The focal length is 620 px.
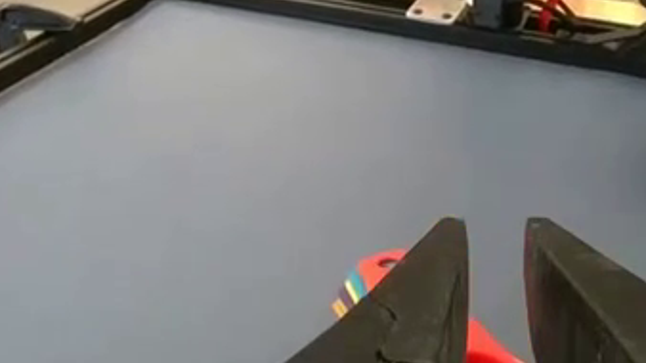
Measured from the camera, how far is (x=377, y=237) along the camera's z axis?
400mm

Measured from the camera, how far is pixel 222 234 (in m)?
0.415

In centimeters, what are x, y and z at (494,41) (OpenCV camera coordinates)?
(16.4, -13.5, 57.3)

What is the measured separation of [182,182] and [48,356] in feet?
0.470

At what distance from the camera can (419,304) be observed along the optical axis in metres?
0.073

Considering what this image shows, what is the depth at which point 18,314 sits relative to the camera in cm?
37.9

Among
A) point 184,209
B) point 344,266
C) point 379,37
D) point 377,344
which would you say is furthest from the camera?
point 379,37

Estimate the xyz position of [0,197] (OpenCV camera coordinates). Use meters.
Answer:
(-0.210, 0.009, 0.459)

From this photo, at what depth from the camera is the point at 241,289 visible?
1.239 ft

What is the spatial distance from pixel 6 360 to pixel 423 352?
1.141 feet

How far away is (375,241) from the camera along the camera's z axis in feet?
1.304

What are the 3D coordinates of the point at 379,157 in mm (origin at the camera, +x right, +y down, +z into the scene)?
(43, -18, 465)

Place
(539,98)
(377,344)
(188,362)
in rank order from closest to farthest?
(377,344) < (188,362) < (539,98)

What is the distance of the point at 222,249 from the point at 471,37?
32.4cm

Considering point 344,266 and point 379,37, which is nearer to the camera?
point 344,266

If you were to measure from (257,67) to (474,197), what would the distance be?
0.254 meters

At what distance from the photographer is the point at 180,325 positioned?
0.363 m

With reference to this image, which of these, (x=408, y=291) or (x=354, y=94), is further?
(x=354, y=94)

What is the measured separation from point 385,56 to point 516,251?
0.879ft

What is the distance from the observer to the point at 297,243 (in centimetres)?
40.2

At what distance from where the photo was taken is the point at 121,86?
566 mm

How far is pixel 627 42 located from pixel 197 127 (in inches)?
15.16
